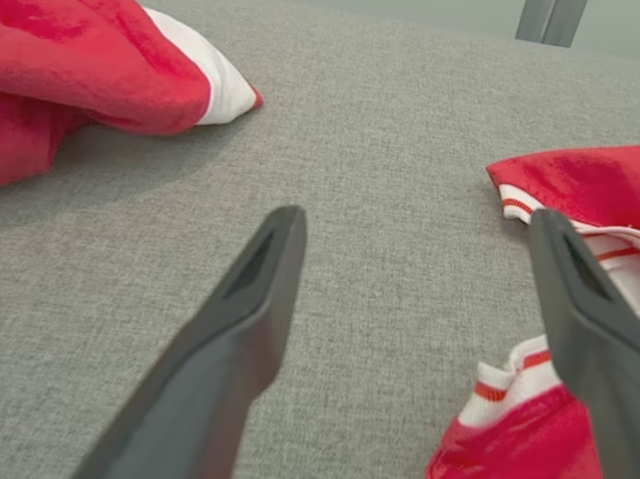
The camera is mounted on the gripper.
### Tell me the distance between the camera and point (69, 70). In cm, please. Tell me briefly.
Roughly 19.4 centimetres.

### camera to point (24, 228) distance pls
In cm, please. Tell me briefly.
The depth is 21.7 centimetres.

### I want to know how far point (34, 83) is from the camera. In cm, please. Tell me briefly.
Roughly 18.9 centimetres.

